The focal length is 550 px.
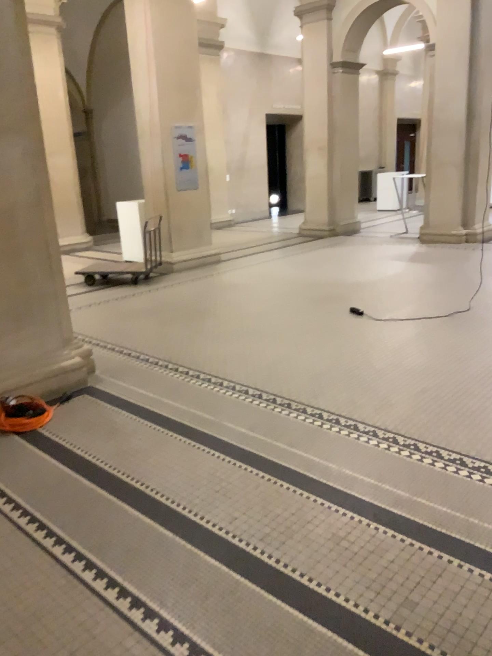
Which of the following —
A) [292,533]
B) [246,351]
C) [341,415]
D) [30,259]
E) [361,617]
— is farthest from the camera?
[246,351]

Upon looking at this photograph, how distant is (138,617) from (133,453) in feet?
3.90

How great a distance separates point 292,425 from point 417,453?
745 millimetres

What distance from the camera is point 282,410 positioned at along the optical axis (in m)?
3.51

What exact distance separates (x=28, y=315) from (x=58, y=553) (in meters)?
1.96

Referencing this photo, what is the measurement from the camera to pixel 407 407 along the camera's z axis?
3451 millimetres

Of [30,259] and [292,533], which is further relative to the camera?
[30,259]

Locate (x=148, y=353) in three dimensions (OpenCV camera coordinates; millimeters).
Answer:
(-810, 276, 4633)

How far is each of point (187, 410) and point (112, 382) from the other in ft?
2.65

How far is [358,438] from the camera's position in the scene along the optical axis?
3107 mm

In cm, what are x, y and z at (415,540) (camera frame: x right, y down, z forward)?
(70, 90, 226)

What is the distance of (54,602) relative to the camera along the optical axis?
2037 millimetres

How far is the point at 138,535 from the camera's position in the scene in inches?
93.5

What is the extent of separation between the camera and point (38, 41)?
456 cm

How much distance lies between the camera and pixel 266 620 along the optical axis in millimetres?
1902

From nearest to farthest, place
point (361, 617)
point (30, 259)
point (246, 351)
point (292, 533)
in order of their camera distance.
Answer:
point (361, 617) → point (292, 533) → point (30, 259) → point (246, 351)

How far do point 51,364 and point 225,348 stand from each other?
56.2 inches

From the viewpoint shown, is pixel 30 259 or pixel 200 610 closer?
pixel 200 610

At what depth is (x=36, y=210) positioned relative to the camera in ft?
12.3

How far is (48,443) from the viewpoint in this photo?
10.6 feet

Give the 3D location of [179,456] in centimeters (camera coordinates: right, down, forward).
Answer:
(-36, 74, 302)

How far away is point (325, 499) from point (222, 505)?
0.48m

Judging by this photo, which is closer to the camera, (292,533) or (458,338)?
(292,533)
